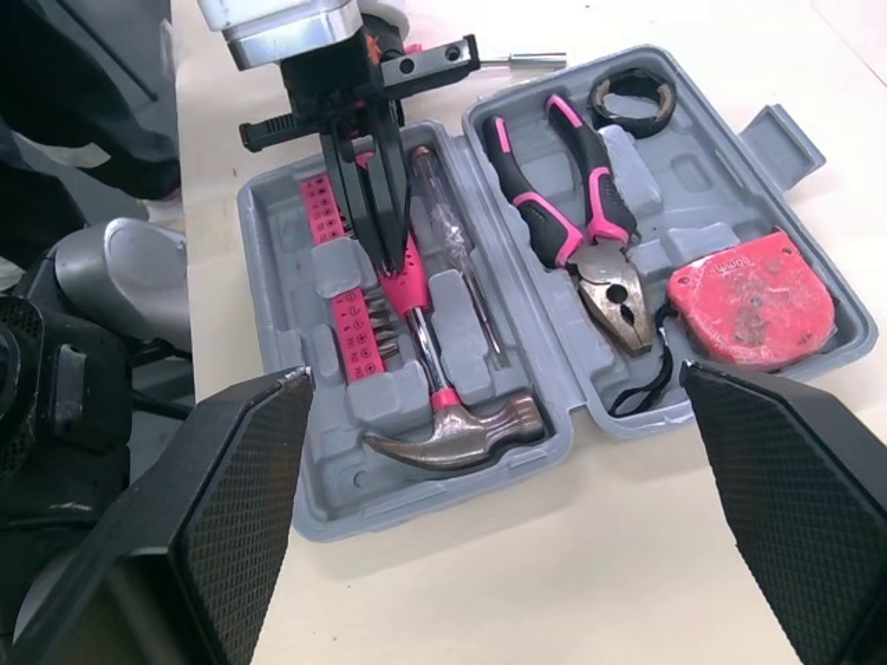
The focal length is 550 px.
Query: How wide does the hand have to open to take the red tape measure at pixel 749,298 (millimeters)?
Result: 58 mm wide.
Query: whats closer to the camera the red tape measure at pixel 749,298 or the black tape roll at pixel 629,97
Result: The red tape measure is nearer.
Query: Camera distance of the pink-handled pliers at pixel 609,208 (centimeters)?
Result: Looks like 25.1 cm.
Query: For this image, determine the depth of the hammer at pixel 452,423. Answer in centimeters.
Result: Approximately 22.3 cm.
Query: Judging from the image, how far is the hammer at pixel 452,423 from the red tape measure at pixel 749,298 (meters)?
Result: About 0.133 m, straight-line.
